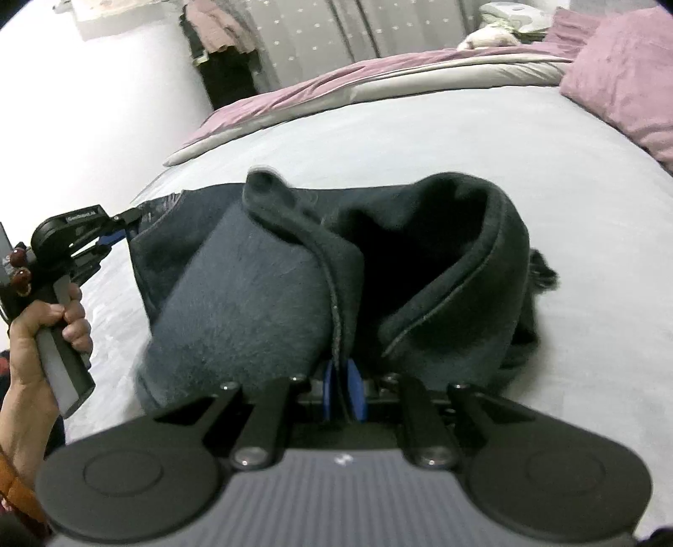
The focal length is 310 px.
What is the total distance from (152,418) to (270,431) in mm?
33

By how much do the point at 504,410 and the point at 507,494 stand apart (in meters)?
0.036

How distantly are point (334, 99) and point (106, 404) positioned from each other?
1.069 metres

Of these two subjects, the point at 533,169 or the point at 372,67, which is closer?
the point at 533,169

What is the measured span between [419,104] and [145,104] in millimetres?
1960

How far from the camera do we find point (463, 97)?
2.304ft

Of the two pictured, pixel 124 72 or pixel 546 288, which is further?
pixel 124 72

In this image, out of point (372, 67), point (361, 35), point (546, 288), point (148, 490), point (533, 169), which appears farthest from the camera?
point (361, 35)

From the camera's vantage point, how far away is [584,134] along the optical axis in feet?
1.341

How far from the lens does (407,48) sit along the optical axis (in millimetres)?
1735

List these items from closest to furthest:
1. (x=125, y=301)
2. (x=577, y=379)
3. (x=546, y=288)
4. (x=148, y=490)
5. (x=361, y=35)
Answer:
(x=148, y=490) < (x=577, y=379) < (x=546, y=288) < (x=125, y=301) < (x=361, y=35)

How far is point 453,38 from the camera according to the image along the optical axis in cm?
157.8

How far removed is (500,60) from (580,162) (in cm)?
61.0

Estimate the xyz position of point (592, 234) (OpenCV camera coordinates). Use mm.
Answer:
(282, -60, 265)

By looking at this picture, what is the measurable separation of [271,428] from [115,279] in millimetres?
761

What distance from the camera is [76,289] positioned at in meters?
0.226

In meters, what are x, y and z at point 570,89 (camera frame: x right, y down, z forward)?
(0.591, -0.513, 0.518)

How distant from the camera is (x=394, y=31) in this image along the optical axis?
1.657m

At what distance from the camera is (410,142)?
0.564 m

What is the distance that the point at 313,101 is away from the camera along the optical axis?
3.187 ft

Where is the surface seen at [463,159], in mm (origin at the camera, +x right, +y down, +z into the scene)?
(201, -212, 457)

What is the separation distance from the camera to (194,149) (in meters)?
1.225
